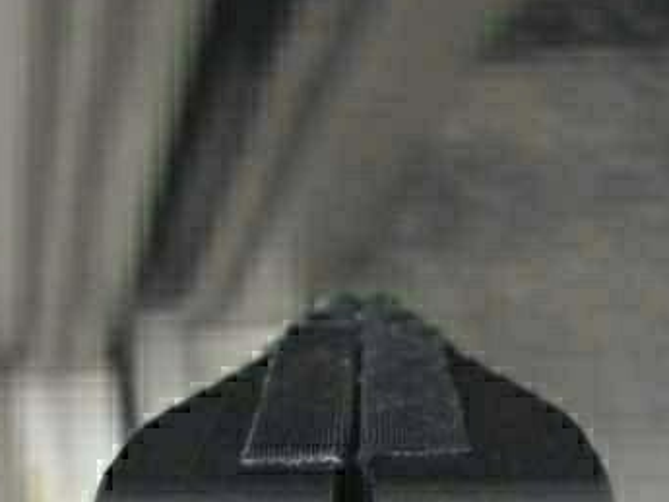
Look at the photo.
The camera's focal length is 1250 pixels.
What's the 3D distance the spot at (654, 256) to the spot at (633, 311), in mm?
61 millimeters
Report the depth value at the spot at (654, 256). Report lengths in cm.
116.9 centimeters
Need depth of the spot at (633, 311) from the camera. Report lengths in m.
1.148 meters
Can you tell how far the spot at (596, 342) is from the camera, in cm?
113.3 centimeters
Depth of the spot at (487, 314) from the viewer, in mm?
1128 millimeters
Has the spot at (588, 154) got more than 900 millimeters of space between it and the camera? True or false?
true
